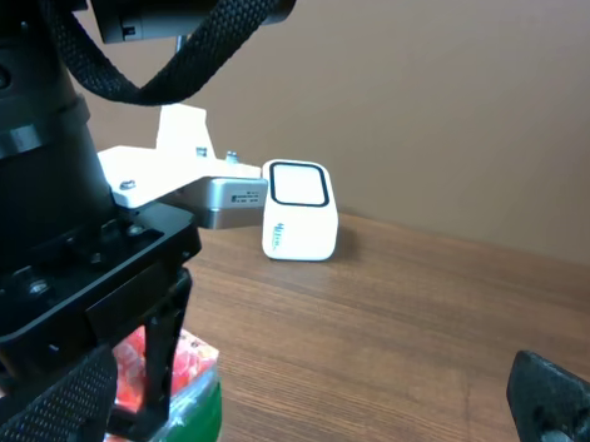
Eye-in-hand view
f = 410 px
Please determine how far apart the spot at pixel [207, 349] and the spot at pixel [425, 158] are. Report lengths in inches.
18.1 in.

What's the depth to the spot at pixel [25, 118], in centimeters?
9.6 cm.

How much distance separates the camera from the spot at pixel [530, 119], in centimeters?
51.1 cm.

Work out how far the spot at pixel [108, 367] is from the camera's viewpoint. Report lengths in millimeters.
93 mm.

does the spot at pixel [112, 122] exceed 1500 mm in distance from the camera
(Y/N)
N.

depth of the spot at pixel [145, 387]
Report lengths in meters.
0.169 m.

